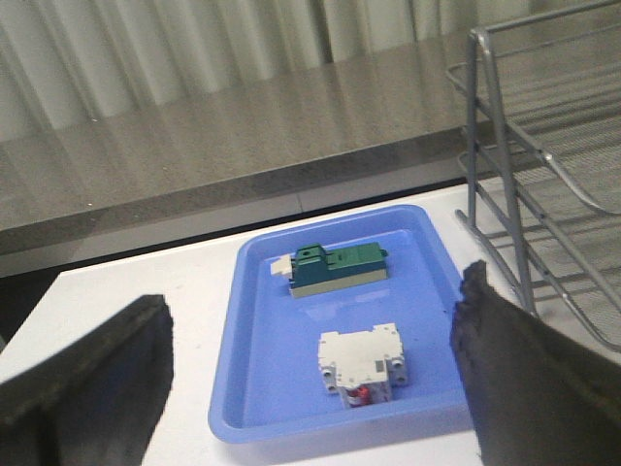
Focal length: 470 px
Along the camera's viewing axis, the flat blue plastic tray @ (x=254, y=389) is 0.47 m out.
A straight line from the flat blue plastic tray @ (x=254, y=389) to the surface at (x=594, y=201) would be 0.34 m long.
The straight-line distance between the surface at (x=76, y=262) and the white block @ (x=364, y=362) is 0.57 m.
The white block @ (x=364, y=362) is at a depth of 0.42 m.
